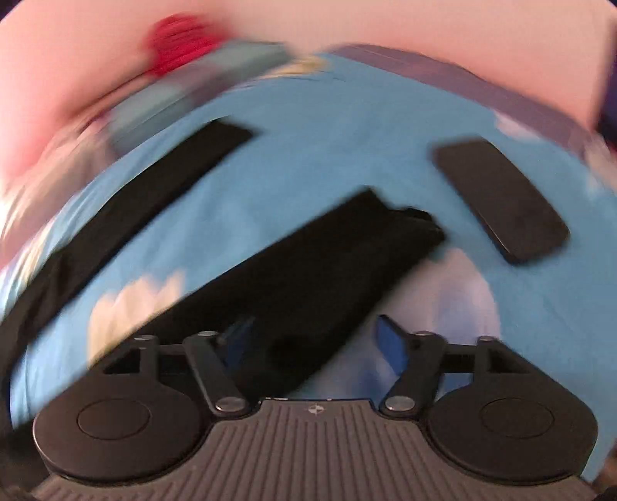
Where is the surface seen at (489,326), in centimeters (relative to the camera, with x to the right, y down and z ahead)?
(10.7, 4.7, 15.2)

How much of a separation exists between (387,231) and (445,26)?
539 mm

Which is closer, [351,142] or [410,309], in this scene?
[410,309]

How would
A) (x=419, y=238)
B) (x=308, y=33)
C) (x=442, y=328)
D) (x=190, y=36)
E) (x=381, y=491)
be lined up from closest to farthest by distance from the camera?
(x=381, y=491) < (x=442, y=328) < (x=419, y=238) < (x=308, y=33) < (x=190, y=36)

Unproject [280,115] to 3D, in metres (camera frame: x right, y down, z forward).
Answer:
(-0.049, -0.183, 0.357)

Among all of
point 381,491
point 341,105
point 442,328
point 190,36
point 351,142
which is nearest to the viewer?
point 381,491

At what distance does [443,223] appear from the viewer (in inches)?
8.16

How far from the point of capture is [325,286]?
0.604 ft

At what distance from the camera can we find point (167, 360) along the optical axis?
76mm

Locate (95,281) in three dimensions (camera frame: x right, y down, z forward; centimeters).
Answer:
(-25.0, 3.4, 25.4)

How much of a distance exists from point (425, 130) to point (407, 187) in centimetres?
10.2

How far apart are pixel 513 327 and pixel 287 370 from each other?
0.465 ft

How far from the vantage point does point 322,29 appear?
679 millimetres

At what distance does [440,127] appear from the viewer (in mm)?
285

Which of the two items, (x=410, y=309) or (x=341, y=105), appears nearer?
(x=410, y=309)

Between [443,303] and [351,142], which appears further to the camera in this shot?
[351,142]

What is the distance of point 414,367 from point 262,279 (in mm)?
134

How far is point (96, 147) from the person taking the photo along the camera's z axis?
64.5 centimetres

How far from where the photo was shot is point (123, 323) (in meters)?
0.211

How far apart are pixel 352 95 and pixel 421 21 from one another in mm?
345

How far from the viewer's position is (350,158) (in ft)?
0.897

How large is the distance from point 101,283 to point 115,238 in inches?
2.25

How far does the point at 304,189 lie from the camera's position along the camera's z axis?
258mm
